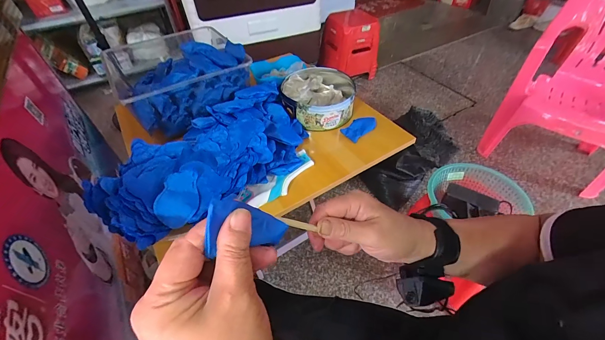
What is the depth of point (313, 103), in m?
0.69
